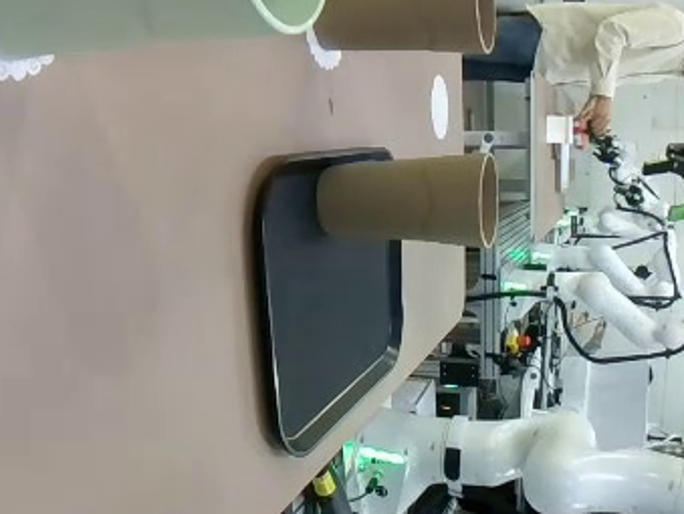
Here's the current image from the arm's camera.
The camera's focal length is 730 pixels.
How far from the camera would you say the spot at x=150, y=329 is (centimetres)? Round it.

The camera is 45 centimetres from the spot at x=150, y=329.

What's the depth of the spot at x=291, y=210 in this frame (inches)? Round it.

25 inches from the camera.

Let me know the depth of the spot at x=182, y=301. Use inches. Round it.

That's 19 inches.

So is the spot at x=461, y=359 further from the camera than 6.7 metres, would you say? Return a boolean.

False

